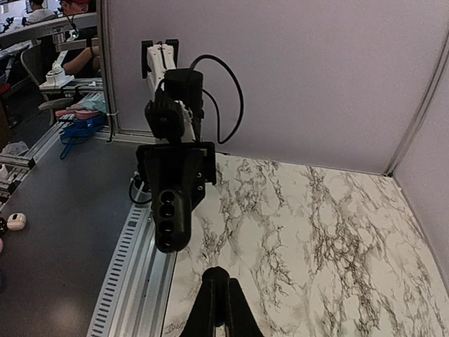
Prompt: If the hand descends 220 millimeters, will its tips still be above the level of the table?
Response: yep

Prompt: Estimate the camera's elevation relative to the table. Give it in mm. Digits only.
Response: 436

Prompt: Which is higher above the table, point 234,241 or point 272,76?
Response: point 272,76

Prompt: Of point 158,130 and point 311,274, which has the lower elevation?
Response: point 311,274

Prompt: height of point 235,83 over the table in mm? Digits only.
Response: 200

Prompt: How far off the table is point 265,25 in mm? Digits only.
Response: 375

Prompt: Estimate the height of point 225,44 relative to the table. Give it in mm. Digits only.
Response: 307

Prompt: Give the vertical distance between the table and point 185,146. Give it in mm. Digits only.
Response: 258

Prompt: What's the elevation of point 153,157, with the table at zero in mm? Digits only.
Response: 257

